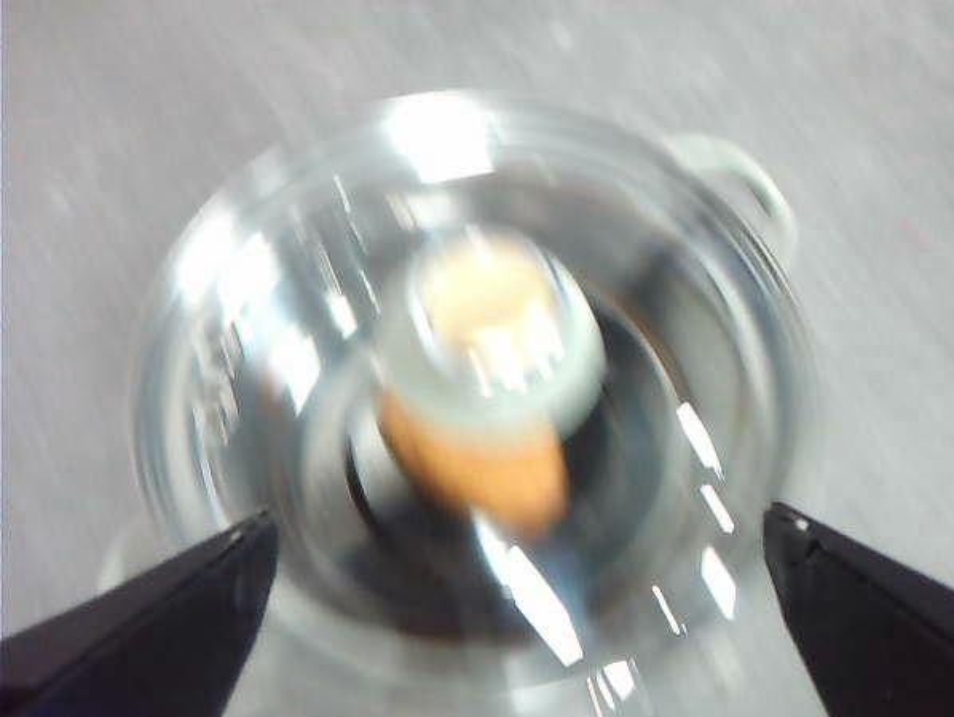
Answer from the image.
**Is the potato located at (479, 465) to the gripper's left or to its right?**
Left.

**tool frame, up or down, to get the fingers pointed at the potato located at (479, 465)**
Down.

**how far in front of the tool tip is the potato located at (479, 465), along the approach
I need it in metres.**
Around 0.135 m.

